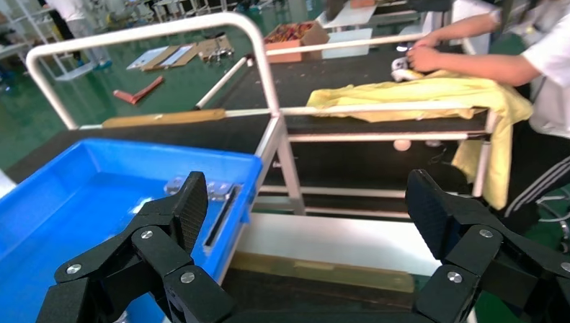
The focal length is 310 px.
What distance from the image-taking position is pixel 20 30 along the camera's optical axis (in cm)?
510.7

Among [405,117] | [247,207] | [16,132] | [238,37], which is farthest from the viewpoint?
[238,37]

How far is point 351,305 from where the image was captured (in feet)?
1.757

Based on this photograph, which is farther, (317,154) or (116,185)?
(317,154)

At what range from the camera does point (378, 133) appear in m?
1.010

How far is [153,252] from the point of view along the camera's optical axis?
0.097 m

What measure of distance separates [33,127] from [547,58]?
15.737 ft

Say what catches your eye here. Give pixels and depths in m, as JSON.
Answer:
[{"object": "white tube rail", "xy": [155, 31], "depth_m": 0.692}]

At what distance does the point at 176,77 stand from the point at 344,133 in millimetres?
4004

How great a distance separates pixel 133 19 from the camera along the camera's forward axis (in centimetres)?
637.3

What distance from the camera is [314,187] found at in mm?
1301

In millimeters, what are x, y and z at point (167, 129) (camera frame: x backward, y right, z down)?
(-788, -295, -80)

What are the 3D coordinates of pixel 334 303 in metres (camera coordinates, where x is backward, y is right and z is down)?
(-0.538, 0.086, 0.245)

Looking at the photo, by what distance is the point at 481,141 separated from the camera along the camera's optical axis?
1012 millimetres

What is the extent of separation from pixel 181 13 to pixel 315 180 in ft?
20.821

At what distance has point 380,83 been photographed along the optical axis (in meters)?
1.238

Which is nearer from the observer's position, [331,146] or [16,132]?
[331,146]

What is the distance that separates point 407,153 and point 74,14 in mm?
6036
